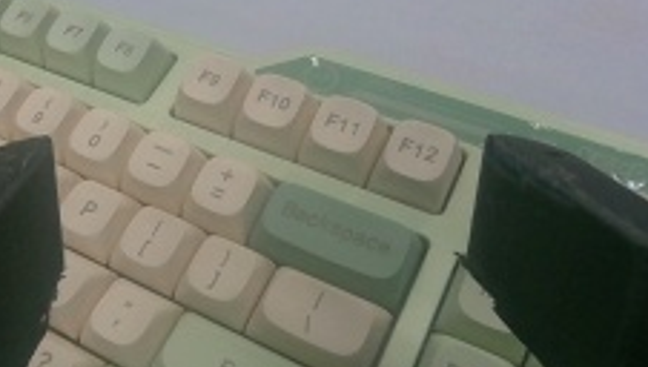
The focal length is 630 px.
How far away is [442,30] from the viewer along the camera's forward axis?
233 millimetres

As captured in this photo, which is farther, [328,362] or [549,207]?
[328,362]

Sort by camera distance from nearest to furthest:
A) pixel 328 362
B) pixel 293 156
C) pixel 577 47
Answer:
pixel 328 362, pixel 293 156, pixel 577 47

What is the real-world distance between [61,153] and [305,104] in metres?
0.066

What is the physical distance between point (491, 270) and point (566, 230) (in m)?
0.018

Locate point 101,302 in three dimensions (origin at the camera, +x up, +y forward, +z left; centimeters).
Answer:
(-2.7, 13.3, 4.9)

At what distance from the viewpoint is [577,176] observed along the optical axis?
0.294 feet

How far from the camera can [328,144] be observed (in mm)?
153

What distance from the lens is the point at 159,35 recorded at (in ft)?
0.601

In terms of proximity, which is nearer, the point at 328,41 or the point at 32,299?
the point at 32,299

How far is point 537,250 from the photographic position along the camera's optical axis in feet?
0.293

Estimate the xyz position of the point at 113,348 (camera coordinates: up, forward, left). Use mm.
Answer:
(-36, 129, 45)

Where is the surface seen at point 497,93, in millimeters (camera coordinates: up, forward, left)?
(30, 216, -55)

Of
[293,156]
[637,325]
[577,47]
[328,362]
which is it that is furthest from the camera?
[577,47]

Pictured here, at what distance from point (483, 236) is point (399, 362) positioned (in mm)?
44

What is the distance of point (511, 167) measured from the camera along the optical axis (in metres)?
0.094

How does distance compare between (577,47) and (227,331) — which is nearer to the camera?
(227,331)

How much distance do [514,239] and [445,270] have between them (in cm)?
5.0

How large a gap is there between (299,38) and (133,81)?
0.080m

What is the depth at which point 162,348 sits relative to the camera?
5.04 inches

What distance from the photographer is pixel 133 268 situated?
5.51 inches

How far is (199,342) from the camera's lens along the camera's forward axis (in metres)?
0.129

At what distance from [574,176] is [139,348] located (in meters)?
0.090
